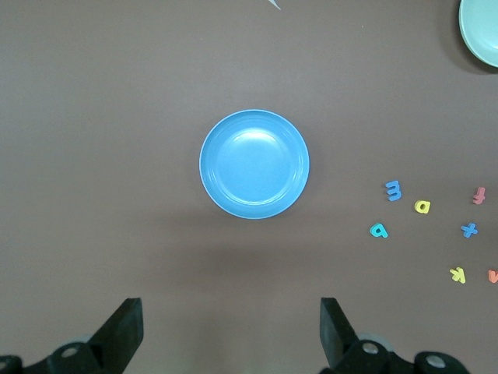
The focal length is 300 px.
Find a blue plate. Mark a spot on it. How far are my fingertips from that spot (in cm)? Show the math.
Where the fingertips would meet: at (232, 304), depth ≈ 16.4 cm
Blue plate: at (254, 164), depth ≈ 56.1 cm
Forward = object depth − fingertip depth = 56.1 − 16.4 = 39.7 cm
Right of the fingertips ≈ 1.7 cm
Down from the fingertips ≈ -11.1 cm
Straight-line distance = √(forward² + right² + down²) = √(39.7² + 1.7² + (-11.1)²) = 41.3 cm
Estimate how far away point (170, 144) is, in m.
0.561
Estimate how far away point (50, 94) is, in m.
0.545
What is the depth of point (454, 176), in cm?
57.4
